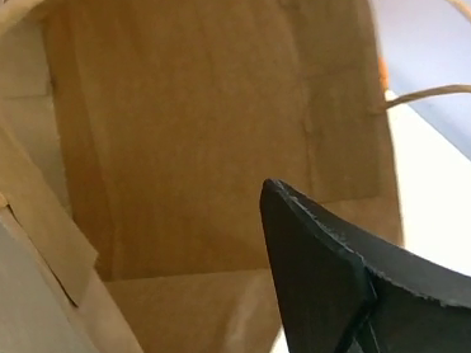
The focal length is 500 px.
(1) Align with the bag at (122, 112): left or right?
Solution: Left
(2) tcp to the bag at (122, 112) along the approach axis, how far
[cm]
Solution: 18.6 cm
